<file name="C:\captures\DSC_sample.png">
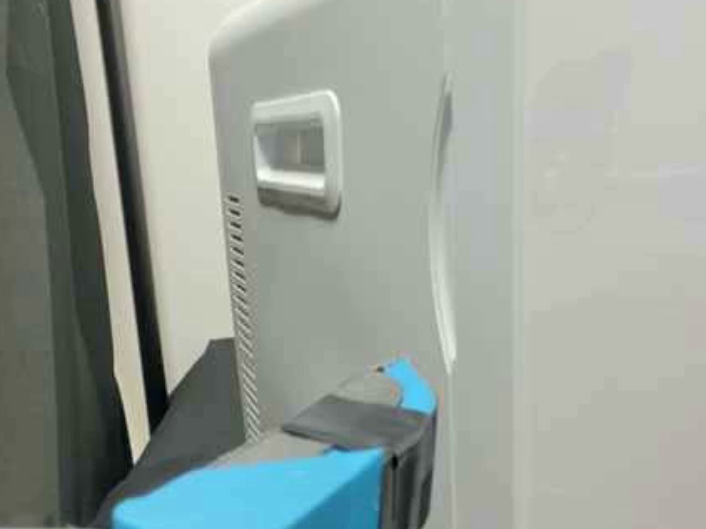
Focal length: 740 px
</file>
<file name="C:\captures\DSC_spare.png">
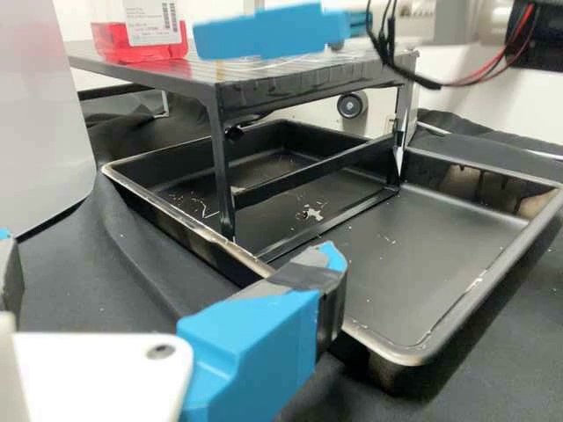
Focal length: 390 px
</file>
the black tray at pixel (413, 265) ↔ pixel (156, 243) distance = 0.22 m
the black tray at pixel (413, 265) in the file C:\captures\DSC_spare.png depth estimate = 0.32 m
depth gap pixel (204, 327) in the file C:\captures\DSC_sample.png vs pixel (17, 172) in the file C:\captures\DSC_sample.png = 0.84 m
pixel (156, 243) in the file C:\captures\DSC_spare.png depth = 0.35 m
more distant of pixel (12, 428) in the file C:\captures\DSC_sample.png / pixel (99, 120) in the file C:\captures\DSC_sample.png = pixel (99, 120) in the file C:\captures\DSC_sample.png
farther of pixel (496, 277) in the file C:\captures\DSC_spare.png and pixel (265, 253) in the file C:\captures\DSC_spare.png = pixel (265, 253) in the file C:\captures\DSC_spare.png
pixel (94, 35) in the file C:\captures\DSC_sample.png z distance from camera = 1.68 m
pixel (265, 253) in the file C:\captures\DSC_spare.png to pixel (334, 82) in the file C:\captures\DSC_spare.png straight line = 0.15 m
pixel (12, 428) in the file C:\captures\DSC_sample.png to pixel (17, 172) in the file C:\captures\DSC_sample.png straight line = 0.31 m
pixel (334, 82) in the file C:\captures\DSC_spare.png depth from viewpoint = 0.31 m
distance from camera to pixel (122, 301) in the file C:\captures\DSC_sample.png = 1.76 m
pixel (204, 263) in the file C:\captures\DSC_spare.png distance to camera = 0.32 m
